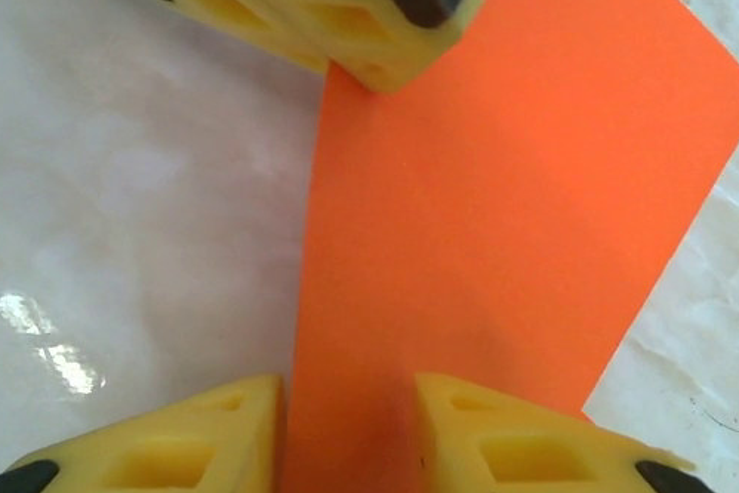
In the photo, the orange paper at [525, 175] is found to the right of the gripper.
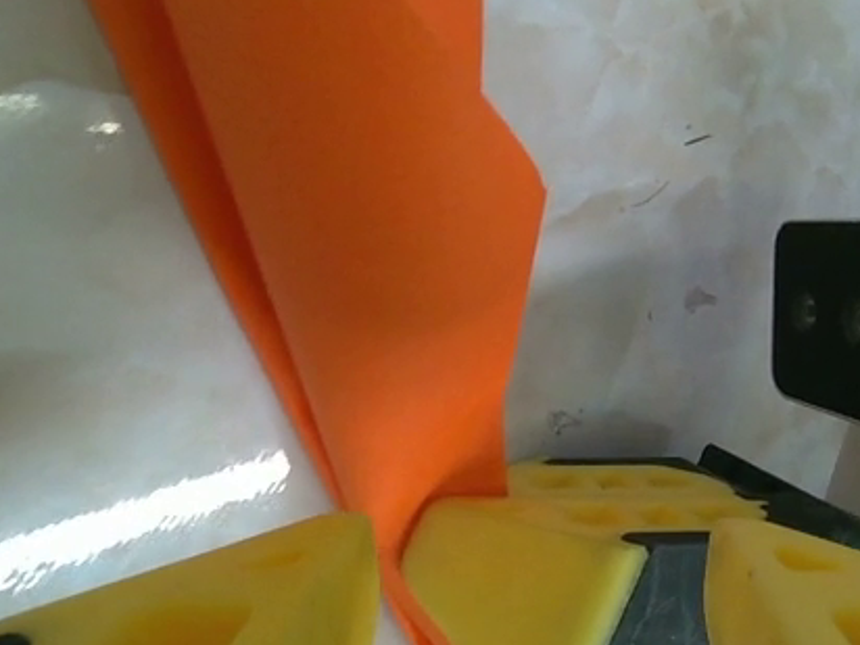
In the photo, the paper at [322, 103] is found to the left of the gripper.
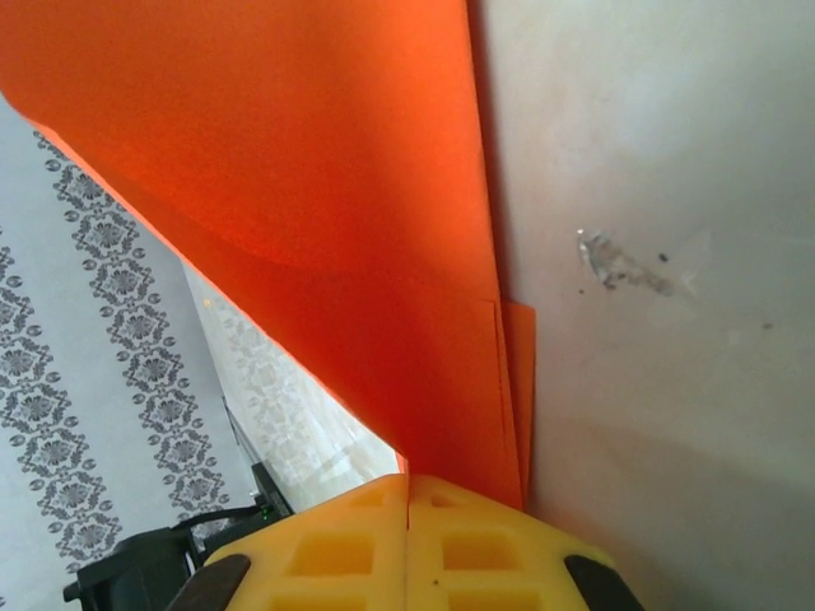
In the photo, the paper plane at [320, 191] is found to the left of the gripper.
